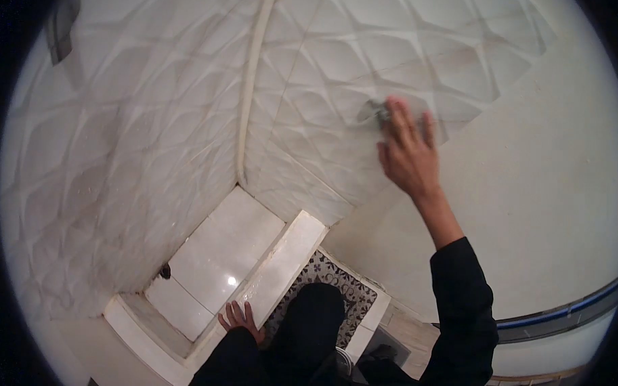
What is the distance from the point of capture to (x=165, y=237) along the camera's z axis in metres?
0.545

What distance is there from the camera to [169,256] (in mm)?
637

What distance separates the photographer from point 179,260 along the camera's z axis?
2.195ft

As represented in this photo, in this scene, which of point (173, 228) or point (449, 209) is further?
point (173, 228)

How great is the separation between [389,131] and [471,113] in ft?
0.465

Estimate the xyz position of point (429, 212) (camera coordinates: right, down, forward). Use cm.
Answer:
(19.6, 3.2, 30.0)

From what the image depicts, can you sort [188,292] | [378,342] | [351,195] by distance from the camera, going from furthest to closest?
[378,342] → [188,292] → [351,195]

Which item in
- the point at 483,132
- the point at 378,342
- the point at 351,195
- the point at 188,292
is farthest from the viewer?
the point at 378,342

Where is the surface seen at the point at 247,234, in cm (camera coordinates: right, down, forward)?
(-24.7, 16.6, 80.3)

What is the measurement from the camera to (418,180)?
301 millimetres

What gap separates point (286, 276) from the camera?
1.905ft

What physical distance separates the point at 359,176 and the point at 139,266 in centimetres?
68.5

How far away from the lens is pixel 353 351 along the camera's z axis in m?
0.698

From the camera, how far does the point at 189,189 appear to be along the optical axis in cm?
52.9

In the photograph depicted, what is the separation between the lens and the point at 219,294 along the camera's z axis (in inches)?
25.82

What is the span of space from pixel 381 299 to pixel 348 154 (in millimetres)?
754

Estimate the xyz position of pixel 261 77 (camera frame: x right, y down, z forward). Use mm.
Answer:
(-107, -252, 398)

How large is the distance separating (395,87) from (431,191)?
177 mm

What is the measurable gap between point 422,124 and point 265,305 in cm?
58.1

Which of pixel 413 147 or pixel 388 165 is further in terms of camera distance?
pixel 388 165

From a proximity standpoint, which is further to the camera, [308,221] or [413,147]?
[308,221]

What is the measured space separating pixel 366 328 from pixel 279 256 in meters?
0.559

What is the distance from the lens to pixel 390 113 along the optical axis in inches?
11.52
